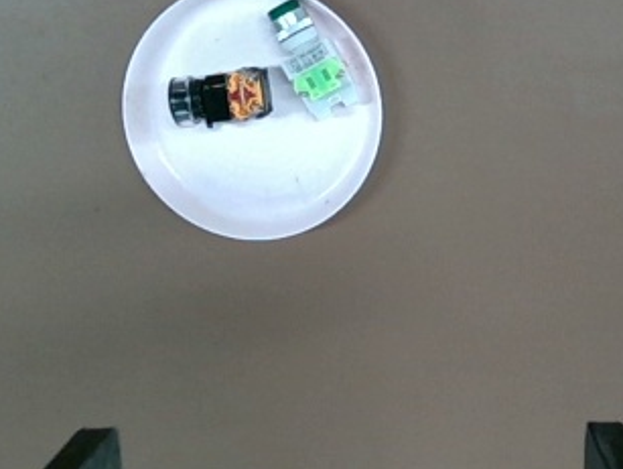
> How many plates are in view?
One
> What's the distance from my viewpoint to the pink plate at 250,187?
59.2 cm
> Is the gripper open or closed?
Open
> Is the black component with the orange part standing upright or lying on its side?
It is lying on its side.
> camera to the surface at 307,197 distance pls
58.5 cm
